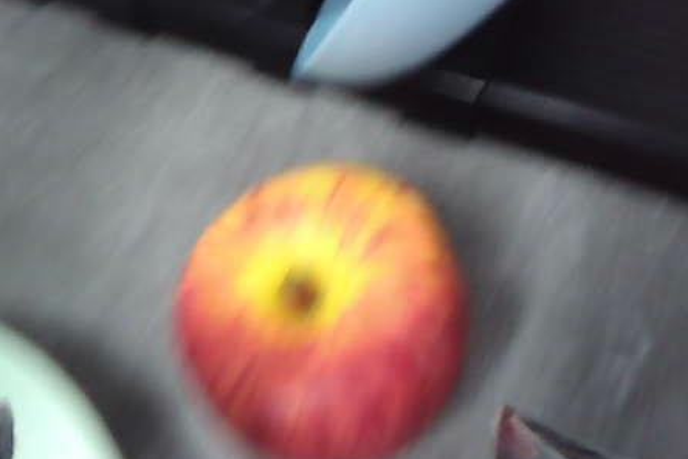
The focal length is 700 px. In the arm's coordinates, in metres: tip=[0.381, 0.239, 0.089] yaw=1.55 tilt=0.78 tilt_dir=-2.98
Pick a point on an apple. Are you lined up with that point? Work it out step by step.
Apple: at (319, 307)
Where the gripper would land, going straight down: (272, 444)
Error right in the picture: about 0.011 m
Error up in the picture: about 0.027 m
Picture right, in the arm's axes = (cos(yaw), sin(yaw)) = (cos(1.55), sin(1.55)) = (0.021, 1.000)
Picture up, in the arm's axes = (-sin(yaw), cos(yaw)) = (-1.000, 0.021)
Move = error right * picture right + error up * picture up = 0.011 * (0.021, 1.000) + 0.027 * (-1.000, 0.021) = (-0.027, 0.012) m
Goal = tip + move = (0.381, 0.239) + (-0.027, 0.012) = (0.354, 0.251) m
Length of the move = sqrt((-0.027)^2 + 0.012^2) = 0.030 m
Lined up (within 0.02 m)? 0.030 >= 0.02, so no
